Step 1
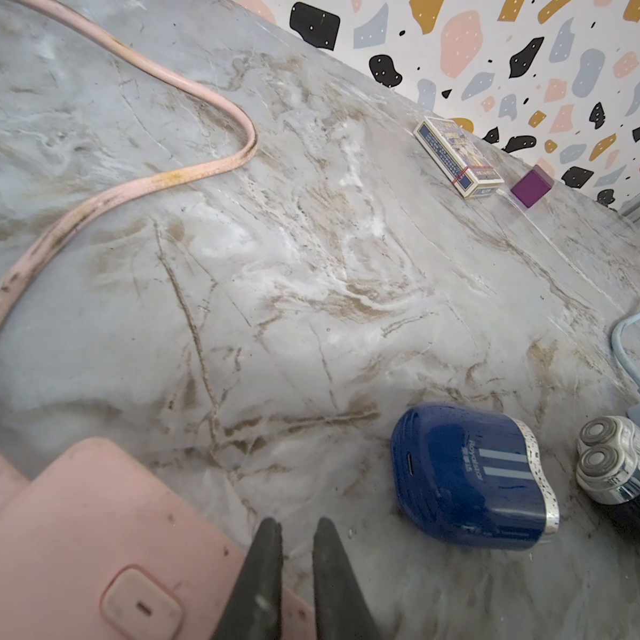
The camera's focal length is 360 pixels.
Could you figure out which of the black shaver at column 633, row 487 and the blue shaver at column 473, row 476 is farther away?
the black shaver

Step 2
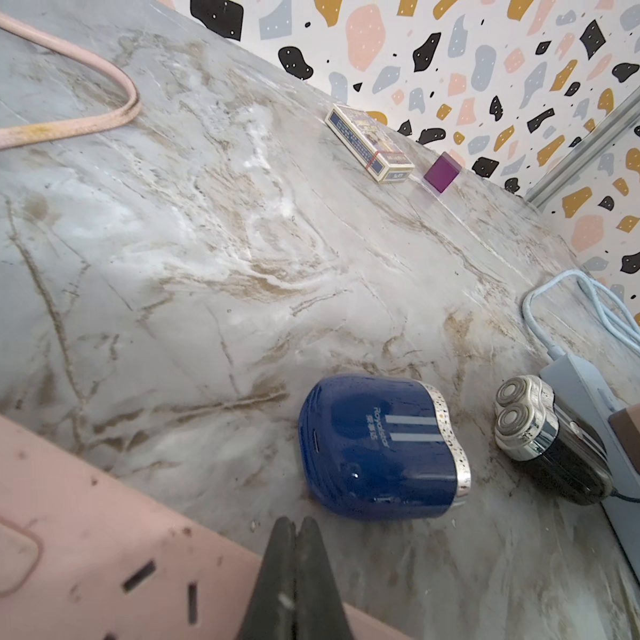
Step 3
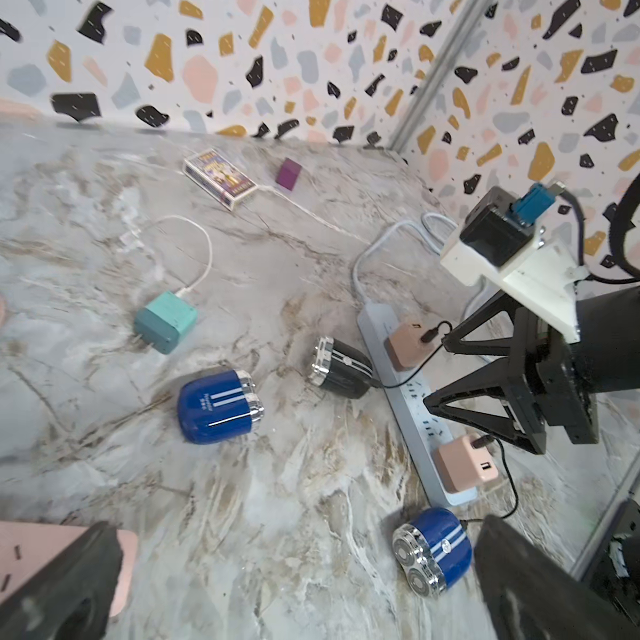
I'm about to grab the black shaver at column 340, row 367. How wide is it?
about 2.0 inches

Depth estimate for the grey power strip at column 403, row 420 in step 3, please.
about 15.5 inches

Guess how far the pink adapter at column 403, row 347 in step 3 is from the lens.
about 15.6 inches

